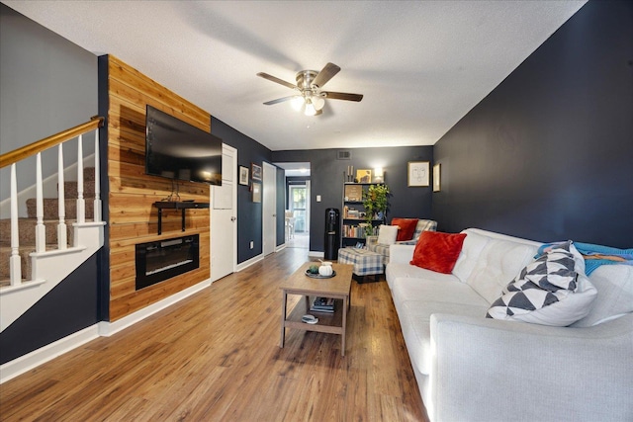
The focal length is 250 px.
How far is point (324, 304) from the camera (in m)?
2.227
